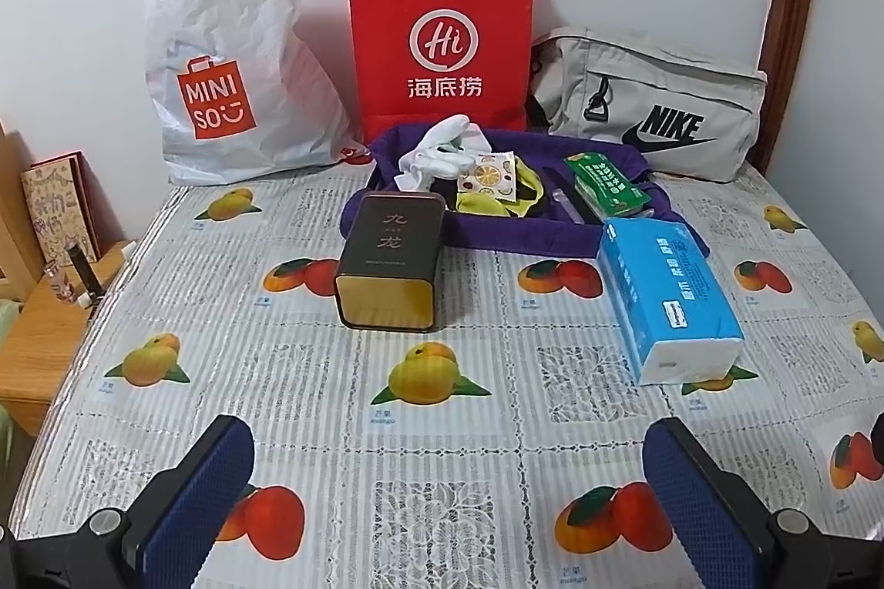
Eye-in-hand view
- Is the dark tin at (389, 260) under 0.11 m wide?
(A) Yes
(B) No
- (A)
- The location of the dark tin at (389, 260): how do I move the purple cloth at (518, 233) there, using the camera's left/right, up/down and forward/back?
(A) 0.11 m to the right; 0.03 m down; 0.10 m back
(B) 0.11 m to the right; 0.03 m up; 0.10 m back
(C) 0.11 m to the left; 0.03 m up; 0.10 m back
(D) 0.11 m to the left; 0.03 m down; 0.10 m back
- (D)
